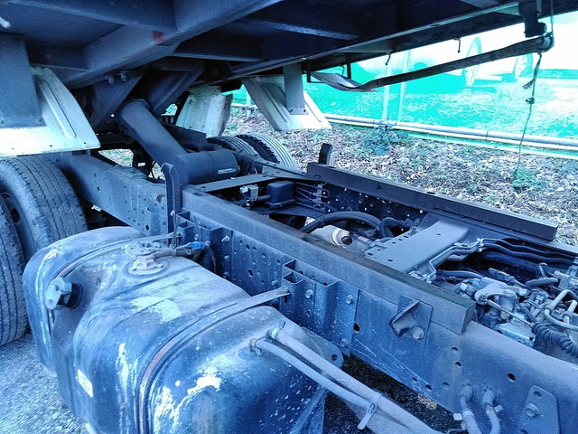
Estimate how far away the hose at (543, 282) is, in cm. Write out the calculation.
Opposite edges: (525, 284), (557, 279)
Physical span ~ 9.3 cm
Span in the image = sqrt((557 - 525)**2 + (284 - 279)**2) = 32 px
Focal length ~ 450 px
Distance from the camera = focal length * physical span / span in the image = 450 * 9.3 / 32 = 130.8 cm
